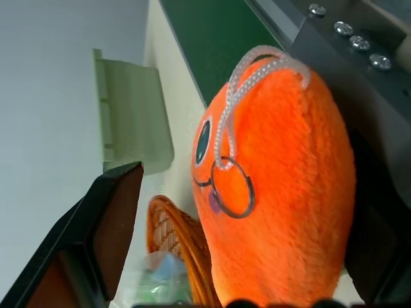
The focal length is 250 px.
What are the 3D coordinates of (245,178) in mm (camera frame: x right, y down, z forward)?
(13, 8, 81)

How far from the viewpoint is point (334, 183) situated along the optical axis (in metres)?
0.063

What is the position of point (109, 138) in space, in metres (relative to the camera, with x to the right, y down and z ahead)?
(-0.172, -0.029, 0.462)

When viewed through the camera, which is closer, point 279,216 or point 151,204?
point 279,216

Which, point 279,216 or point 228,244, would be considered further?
point 228,244

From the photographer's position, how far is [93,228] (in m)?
0.061

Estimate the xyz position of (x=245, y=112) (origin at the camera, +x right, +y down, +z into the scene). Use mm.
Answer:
(13, -13, 81)

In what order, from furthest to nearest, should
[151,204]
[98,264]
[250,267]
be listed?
[151,204] > [250,267] > [98,264]

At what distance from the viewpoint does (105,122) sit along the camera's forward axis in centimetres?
47.1

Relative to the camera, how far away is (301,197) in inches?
2.55

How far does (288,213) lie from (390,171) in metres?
0.029

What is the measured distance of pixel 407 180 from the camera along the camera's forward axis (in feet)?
0.207

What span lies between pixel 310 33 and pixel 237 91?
0.151 feet

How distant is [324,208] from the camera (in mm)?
64

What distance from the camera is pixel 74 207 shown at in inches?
2.66

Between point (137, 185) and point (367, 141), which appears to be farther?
point (137, 185)

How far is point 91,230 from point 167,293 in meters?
0.294

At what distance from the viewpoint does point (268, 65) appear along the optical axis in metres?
0.075

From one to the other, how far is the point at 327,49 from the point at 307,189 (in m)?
0.058

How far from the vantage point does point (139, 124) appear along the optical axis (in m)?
0.503

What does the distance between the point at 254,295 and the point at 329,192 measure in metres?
0.046

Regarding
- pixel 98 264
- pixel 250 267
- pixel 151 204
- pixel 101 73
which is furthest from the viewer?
pixel 101 73

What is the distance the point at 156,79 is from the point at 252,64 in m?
0.516
